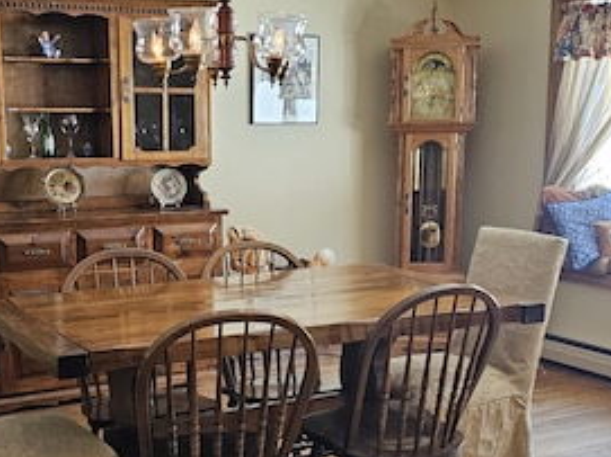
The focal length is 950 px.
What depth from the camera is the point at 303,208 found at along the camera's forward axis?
5.92 metres

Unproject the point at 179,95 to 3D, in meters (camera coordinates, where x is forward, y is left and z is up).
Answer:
(5.08, 0.68, 0.70)

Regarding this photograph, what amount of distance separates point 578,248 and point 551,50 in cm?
117

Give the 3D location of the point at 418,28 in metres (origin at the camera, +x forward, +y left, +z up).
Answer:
(5.74, -0.65, 1.16)

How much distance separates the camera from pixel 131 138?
4900 millimetres

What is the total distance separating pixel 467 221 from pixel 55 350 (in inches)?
169

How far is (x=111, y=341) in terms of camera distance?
8.52 ft

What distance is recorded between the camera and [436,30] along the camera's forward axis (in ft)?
19.3

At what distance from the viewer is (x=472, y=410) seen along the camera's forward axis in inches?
134

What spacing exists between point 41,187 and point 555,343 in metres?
3.06

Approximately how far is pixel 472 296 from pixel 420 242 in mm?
3214

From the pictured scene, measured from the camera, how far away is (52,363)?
8.00 feet

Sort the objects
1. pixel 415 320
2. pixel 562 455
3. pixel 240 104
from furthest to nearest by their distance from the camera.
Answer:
pixel 240 104, pixel 562 455, pixel 415 320

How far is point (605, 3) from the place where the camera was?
537 cm

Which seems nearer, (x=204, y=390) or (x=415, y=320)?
(x=415, y=320)

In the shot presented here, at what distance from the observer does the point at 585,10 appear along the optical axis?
17.9ft

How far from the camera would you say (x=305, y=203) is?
5.92 metres

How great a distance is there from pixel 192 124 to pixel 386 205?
1659mm

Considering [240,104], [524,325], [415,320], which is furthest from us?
[240,104]

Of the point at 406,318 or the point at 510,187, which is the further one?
the point at 510,187

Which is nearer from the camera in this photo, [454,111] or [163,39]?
[163,39]

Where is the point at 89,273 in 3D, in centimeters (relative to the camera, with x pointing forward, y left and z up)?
(443, 103, -21)

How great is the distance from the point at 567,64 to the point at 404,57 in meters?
0.91
